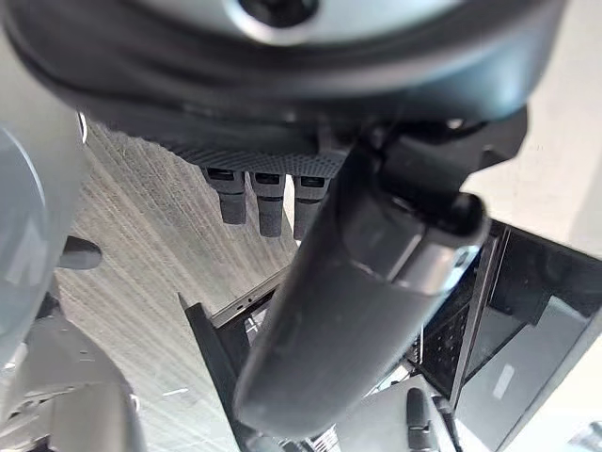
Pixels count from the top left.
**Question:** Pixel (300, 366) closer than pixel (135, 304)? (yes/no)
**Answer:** yes

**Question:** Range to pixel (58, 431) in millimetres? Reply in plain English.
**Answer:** That's 213 mm.

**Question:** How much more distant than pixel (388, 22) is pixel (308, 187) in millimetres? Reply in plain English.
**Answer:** Close to 94 mm.

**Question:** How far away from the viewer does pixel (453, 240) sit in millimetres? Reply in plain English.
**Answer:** Around 49 mm.

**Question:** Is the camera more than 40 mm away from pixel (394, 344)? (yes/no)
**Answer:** yes

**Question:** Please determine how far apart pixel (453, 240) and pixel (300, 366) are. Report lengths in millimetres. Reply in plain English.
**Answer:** It's about 44 mm.

